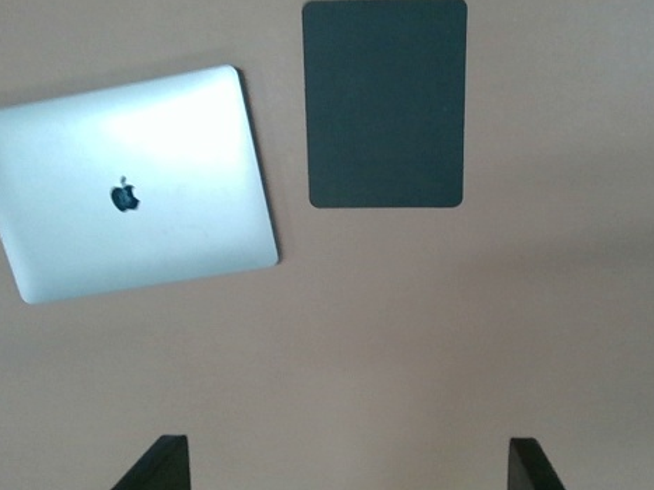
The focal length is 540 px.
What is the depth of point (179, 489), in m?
0.146
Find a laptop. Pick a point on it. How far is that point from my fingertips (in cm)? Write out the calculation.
Where the fingertips would meet: pixel (348, 466), depth ≈ 16.4 cm
Laptop: pixel (121, 188), depth ≈ 58.1 cm
Forward = object depth - fingertip depth = 58.1 - 16.4 = 41.7 cm
Right of the fingertips ≈ -27.1 cm
Down from the fingertips ≈ -14.0 cm
Straight-line distance = √(forward² + right² + down²) = √(41.7² + (-27.1)² + (-14.0)²) = 51.7 cm
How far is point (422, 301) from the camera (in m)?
0.609
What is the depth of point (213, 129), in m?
0.561
